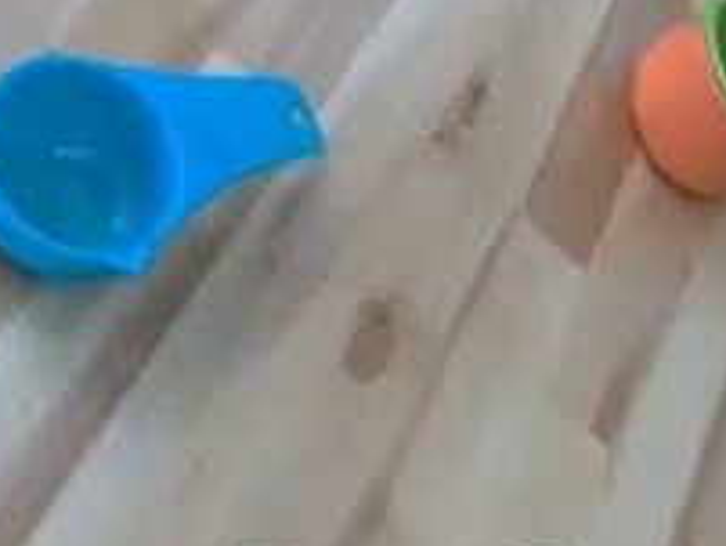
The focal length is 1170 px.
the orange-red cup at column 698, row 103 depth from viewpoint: 52.3 cm
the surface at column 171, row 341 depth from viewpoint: 38.8 cm
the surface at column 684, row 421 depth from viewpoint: 51.1 cm
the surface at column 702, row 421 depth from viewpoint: 51.7 cm
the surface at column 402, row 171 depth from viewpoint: 47.2 cm
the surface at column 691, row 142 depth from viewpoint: 53.6 cm
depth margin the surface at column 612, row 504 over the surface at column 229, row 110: 7.5 cm
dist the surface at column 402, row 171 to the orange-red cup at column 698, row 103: 14.3 cm
